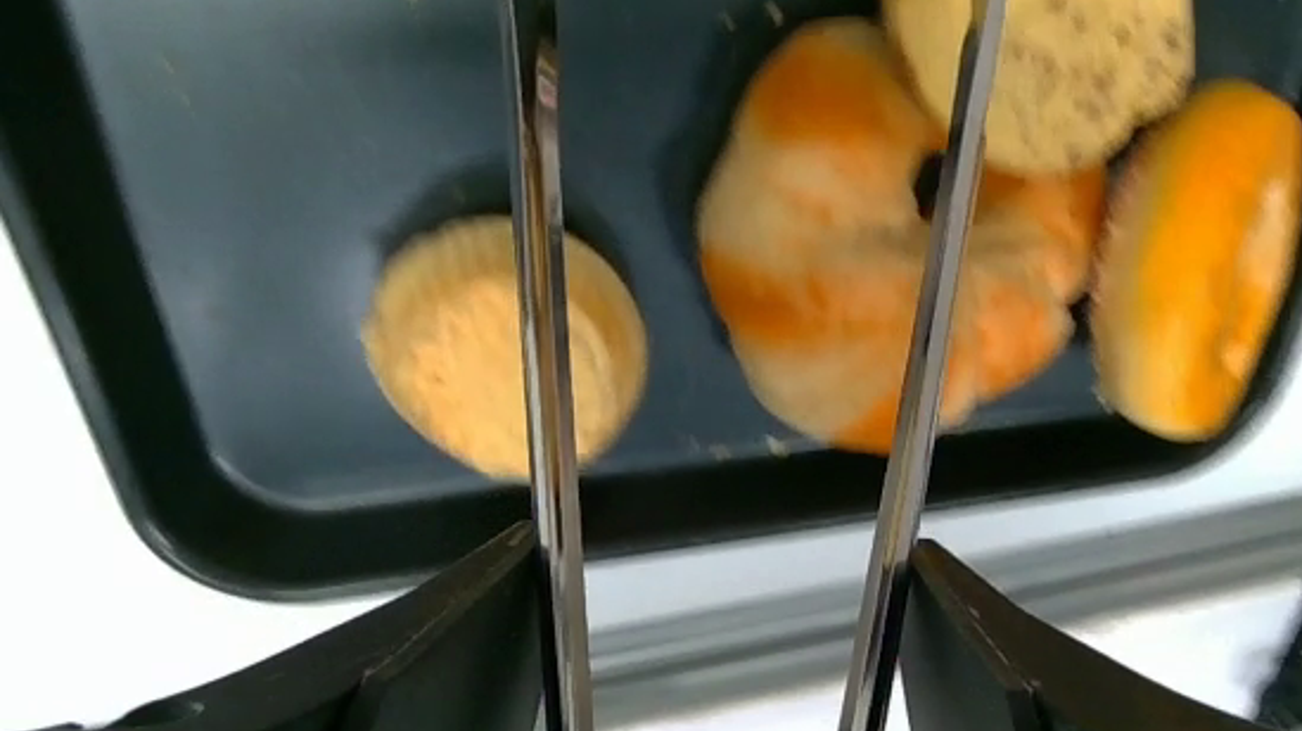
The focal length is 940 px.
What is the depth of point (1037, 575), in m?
0.36
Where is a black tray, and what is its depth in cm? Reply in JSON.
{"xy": [250, 60], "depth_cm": 19.9}
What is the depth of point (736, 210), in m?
0.22
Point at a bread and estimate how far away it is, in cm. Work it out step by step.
Pixel: (1198, 243)
Opposite edges: (1144, 428), (1248, 83)
Size in the image = sqrt((1248 - 1144)**2 + (428 - 83)**2) = 360 px
True size ~ 9.2 cm
Depth = focal length * true size / size in the image = 940 * 9.2 / 360 = 24.0 cm
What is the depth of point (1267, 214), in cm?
24.3
